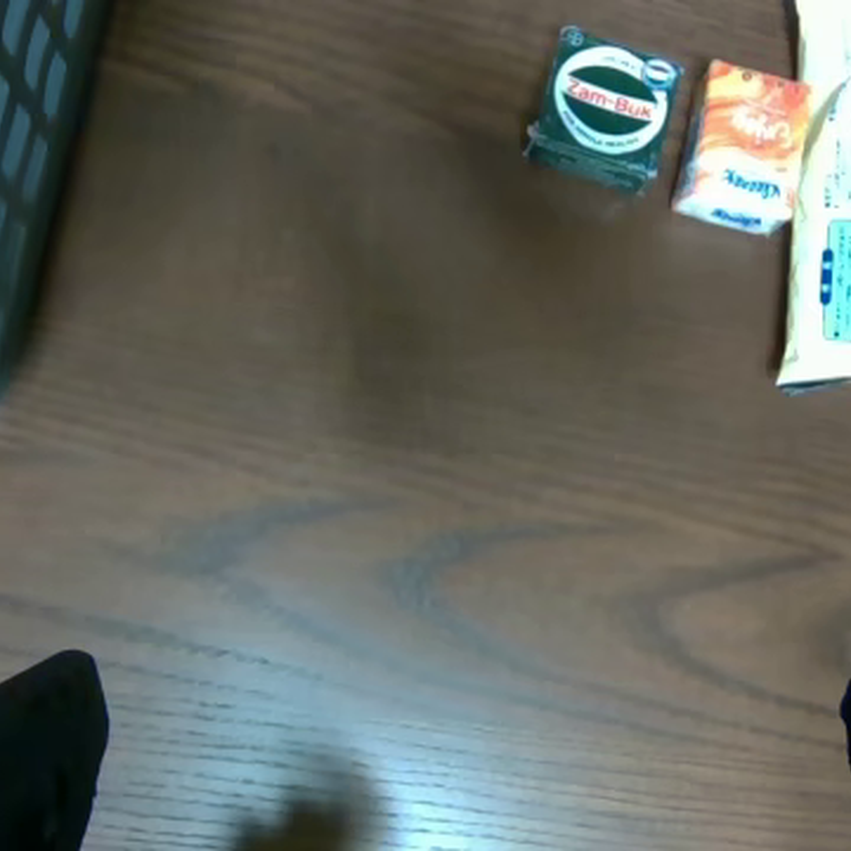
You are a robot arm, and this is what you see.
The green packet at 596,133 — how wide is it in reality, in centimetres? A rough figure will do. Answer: 6 centimetres.
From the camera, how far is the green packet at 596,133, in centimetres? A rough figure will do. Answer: 36 centimetres.
